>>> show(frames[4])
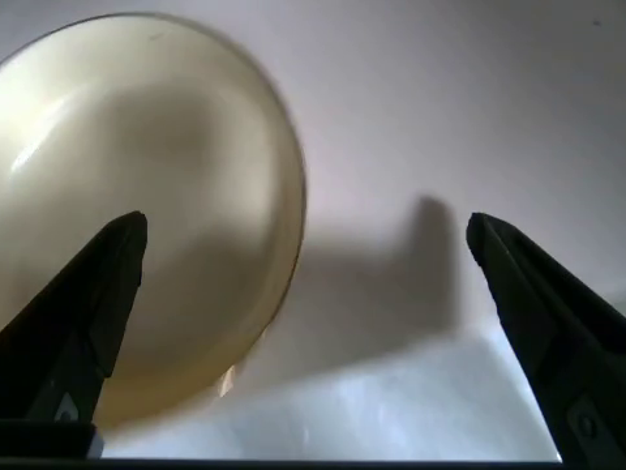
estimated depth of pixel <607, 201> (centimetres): 16.6
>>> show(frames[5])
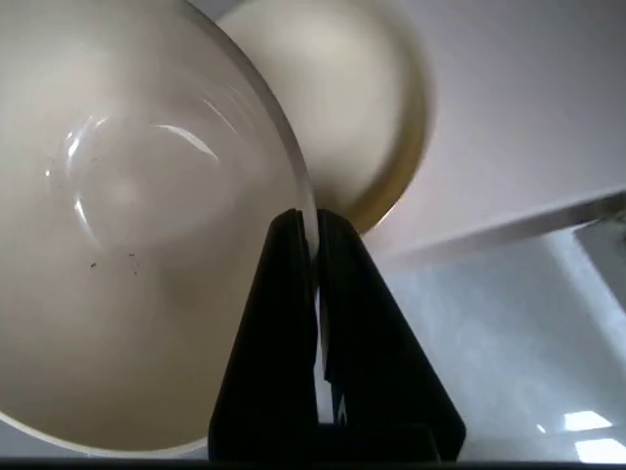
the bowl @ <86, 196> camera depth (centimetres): 18.3
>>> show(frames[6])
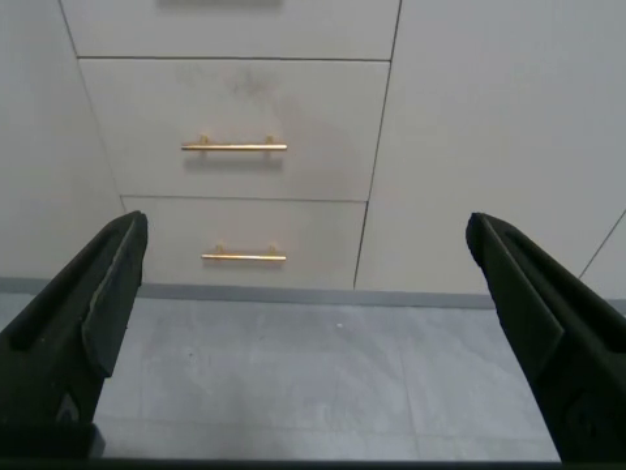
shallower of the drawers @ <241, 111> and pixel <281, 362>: drawers @ <241, 111>
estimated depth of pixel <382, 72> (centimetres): 56.7
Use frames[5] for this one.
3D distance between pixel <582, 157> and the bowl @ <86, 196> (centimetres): 24.2
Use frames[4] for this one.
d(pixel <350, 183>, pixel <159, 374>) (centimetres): 10.6
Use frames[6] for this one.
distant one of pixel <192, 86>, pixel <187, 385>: pixel <187, 385>
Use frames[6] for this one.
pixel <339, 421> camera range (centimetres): 73.0
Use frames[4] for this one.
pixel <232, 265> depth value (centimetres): 16.4
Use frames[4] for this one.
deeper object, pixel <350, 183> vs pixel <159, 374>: pixel <350, 183>
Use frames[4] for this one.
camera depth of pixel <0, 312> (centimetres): 15.2
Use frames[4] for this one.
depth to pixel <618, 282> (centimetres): 16.1
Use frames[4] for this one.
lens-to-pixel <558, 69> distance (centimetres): 18.0
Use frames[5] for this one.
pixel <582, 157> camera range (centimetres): 22.8
